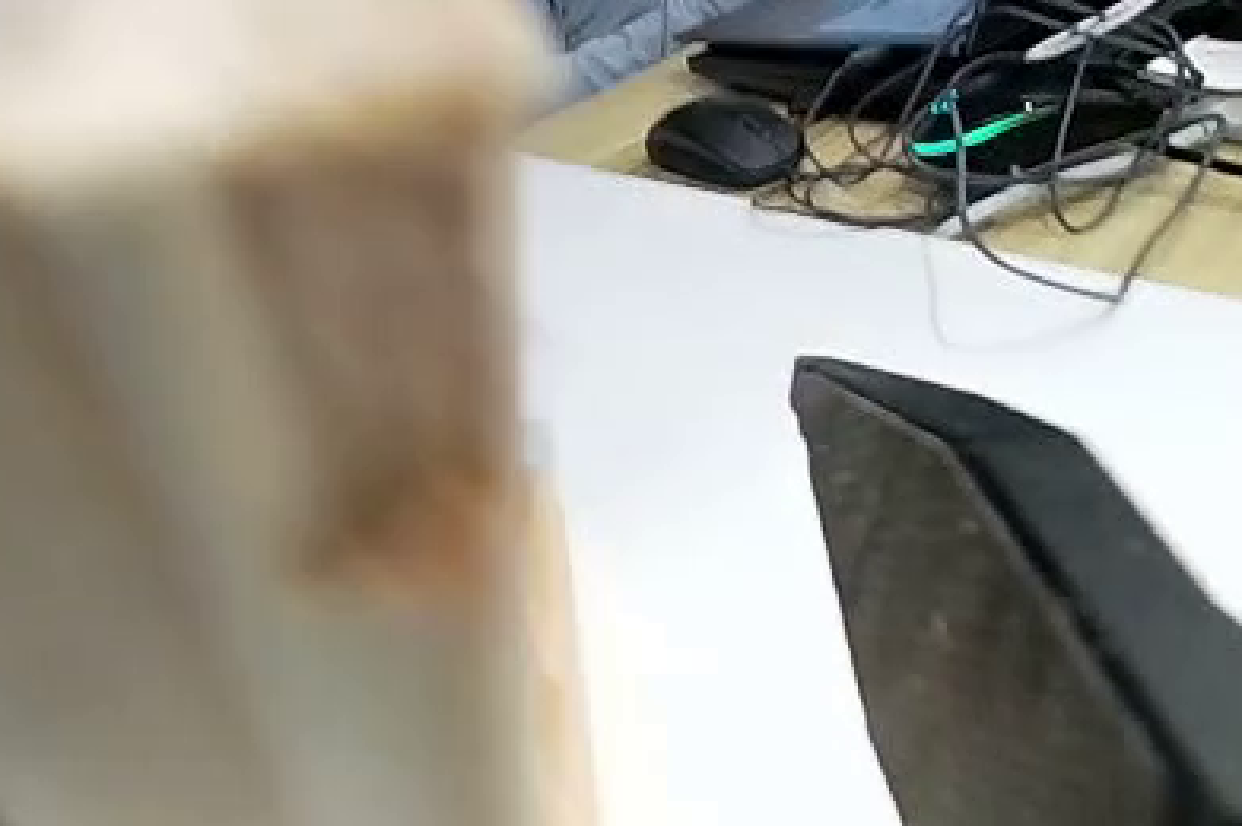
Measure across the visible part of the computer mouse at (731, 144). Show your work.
True span ≈ 9.6 cm
Edges: (646, 144), (802, 144)
Span in pixels = 802 - 646 = 156 px
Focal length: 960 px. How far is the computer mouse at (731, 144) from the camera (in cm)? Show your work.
Distance = focal length · true span / span in pixels = 960 · 9.6 / 156 = 59.1 cm
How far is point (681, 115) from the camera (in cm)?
60.6
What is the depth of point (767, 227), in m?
0.492
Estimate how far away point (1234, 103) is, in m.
0.449
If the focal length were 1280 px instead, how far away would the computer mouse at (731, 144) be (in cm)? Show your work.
Distance = focal length · true span / span in pixels = 1280 · 9.6 / 156 = 78.8 cm
